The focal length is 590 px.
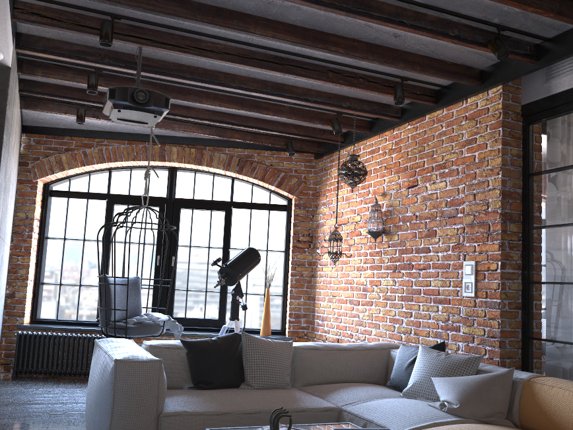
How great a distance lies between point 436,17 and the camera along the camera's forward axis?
11.6 ft

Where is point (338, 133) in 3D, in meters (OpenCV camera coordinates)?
(0.48, -0.76, 5.49)

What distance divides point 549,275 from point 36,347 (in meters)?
4.94

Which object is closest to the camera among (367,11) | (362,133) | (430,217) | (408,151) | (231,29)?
(367,11)

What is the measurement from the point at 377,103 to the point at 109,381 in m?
3.28

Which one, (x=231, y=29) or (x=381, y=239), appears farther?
(x=381, y=239)

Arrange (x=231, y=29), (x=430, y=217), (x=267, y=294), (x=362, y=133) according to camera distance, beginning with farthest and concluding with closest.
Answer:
1. (x=267, y=294)
2. (x=362, y=133)
3. (x=430, y=217)
4. (x=231, y=29)

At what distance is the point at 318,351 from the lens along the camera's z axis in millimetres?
4346

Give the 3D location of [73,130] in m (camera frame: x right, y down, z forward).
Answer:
(-2.41, -0.95, 6.58)

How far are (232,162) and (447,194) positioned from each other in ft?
9.45

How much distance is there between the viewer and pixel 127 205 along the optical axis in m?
6.84

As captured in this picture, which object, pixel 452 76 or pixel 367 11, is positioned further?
pixel 452 76

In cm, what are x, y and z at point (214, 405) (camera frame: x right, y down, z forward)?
(-41, 110, 334)

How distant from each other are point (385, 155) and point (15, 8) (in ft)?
10.9

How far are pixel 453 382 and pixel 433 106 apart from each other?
233 cm

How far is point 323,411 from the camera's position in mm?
3520

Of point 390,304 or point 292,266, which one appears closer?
point 390,304

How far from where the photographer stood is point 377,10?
3.36m

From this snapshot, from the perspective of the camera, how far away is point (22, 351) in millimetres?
6038

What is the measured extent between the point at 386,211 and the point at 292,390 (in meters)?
2.08

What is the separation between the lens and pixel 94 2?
356 centimetres

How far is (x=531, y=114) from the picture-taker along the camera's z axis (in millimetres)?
4174

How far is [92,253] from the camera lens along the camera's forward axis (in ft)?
139
